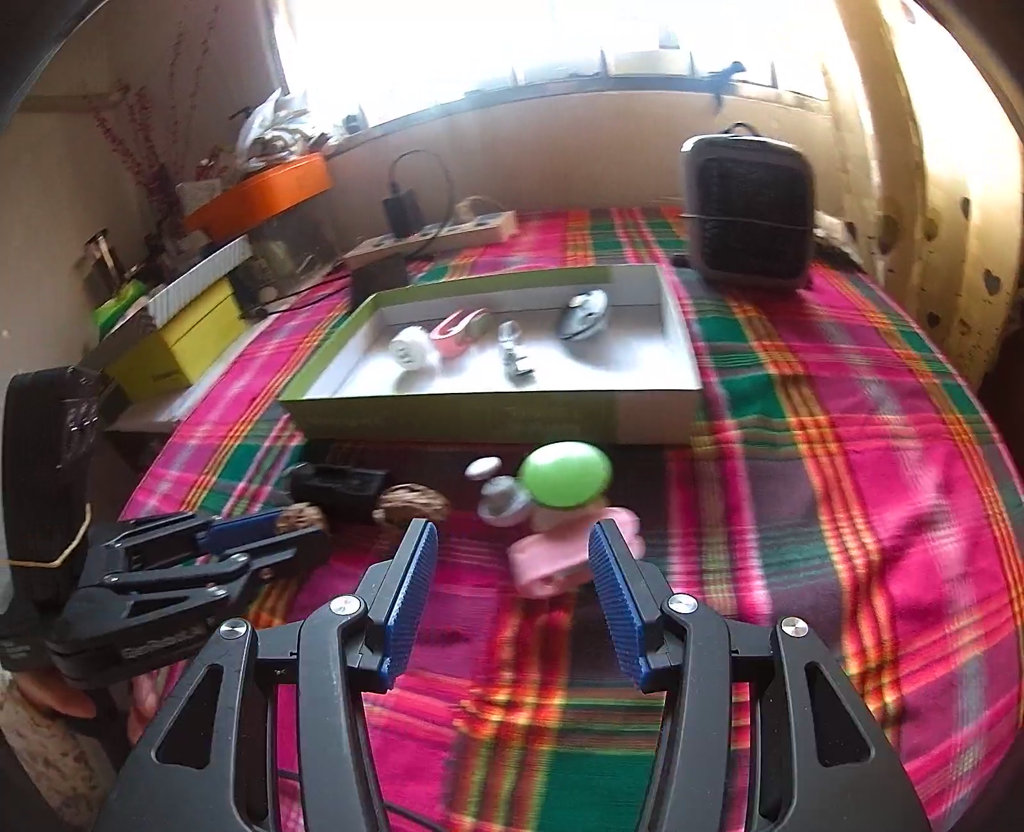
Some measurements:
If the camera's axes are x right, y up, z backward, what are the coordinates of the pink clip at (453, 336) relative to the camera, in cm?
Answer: (-3.9, 6.5, -26.6)
